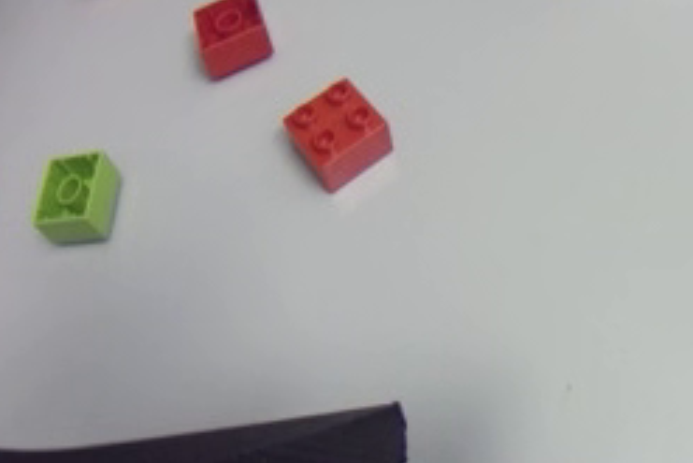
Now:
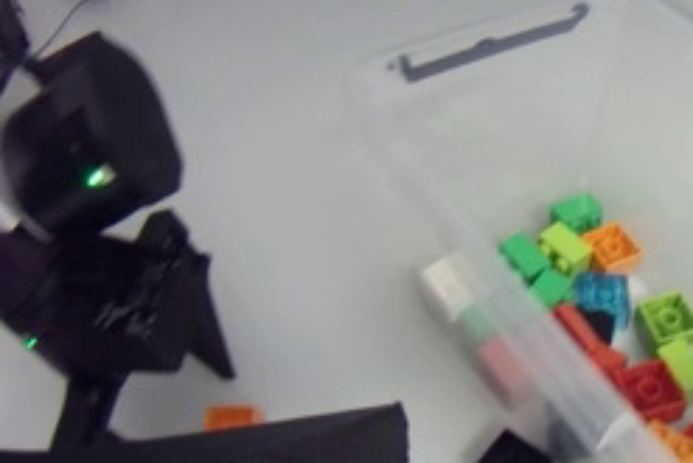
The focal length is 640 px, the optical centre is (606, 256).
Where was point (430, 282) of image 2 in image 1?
out of view
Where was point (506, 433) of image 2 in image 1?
out of view
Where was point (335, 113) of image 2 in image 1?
out of view
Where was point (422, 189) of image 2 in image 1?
out of view
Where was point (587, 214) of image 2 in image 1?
out of view
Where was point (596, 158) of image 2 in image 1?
out of view
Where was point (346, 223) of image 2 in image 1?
out of view
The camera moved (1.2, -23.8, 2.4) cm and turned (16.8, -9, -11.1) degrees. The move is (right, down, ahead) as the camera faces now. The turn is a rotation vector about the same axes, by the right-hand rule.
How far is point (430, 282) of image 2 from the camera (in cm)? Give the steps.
Match in image 1: out of view, so can't triangulate
Depth ≈ 36.9 cm
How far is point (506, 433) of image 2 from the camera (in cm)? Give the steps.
Match in image 1: out of view, so can't triangulate
Depth ≈ 33.7 cm
